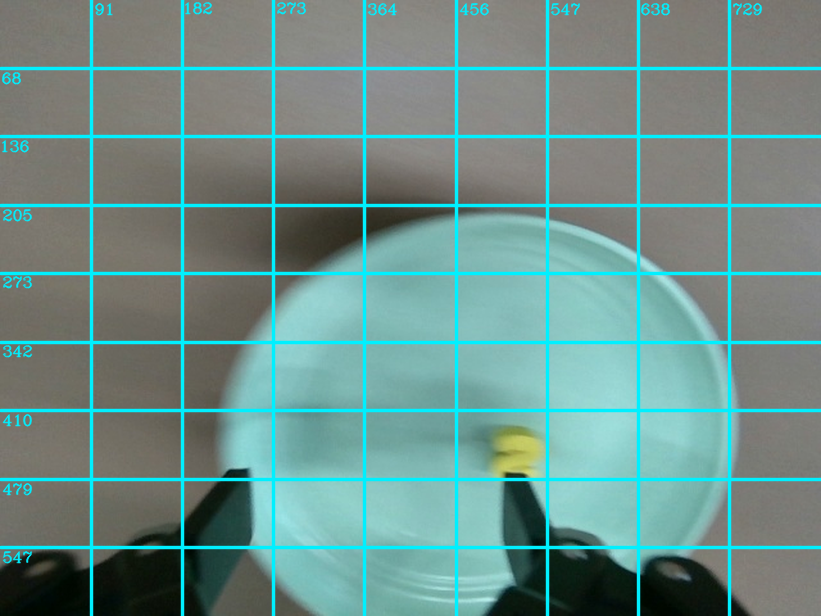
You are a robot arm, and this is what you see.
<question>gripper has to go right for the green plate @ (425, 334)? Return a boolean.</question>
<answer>true</answer>
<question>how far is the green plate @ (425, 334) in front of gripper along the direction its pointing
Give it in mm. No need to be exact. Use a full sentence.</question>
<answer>The fingertips would come level with the green plate @ (425, 334) after a forward move of 37 millimetres.</answer>
